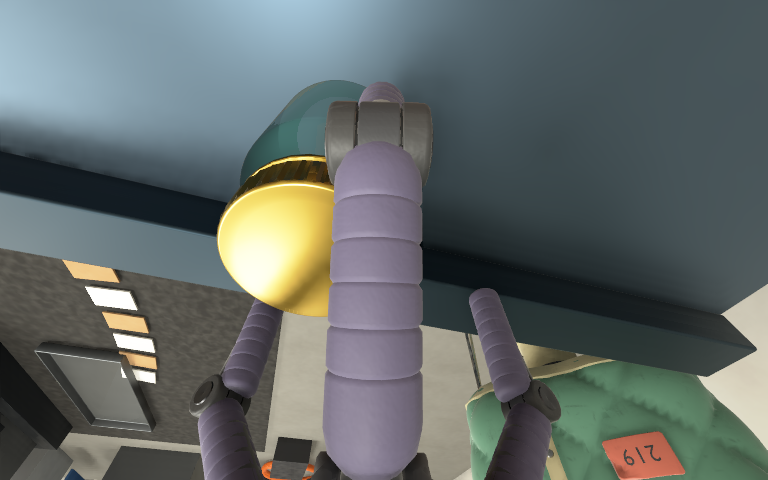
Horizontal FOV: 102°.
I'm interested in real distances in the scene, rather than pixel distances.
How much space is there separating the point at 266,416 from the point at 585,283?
112.04 inches

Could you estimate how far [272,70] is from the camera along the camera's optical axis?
0.13 meters

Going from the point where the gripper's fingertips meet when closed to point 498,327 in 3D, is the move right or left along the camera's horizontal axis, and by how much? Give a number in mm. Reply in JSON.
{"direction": "right", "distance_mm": 49}

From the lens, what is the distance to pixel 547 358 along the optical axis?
23.86 inches

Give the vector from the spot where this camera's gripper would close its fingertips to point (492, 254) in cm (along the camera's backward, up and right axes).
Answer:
(-6.6, -0.6, 7.1)

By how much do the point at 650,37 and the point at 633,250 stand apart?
0.405 ft

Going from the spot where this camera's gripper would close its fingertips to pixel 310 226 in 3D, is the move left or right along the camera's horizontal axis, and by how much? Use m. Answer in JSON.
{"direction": "left", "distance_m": 0.017}

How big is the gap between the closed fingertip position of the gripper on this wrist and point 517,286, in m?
0.10

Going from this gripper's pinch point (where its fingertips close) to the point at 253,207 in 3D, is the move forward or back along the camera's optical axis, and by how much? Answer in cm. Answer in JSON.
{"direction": "back", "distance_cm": 5.7}

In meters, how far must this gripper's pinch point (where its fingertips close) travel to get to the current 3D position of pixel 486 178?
0.07

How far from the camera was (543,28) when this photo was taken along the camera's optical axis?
0.405 ft

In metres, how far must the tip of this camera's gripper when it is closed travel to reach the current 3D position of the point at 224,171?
0.10

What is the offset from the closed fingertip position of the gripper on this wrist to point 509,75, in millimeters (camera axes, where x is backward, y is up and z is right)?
(-1, 74, 56)

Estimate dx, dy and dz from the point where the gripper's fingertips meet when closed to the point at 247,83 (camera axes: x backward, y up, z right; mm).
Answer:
(-4, 72, -58)

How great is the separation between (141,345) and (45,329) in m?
0.51

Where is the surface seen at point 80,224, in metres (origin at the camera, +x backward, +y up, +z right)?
(-0.148, 0.007, -0.144)

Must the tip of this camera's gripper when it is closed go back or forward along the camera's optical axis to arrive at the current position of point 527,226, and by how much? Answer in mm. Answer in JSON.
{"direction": "forward", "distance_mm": 52}

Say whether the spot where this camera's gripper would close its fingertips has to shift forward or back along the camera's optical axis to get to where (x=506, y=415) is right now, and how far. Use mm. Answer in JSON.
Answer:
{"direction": "back", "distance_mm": 19}

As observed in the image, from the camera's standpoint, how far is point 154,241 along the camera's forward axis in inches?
6.08

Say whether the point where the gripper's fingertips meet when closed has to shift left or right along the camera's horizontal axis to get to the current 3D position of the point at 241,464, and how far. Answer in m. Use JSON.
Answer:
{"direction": "left", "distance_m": 0.037}
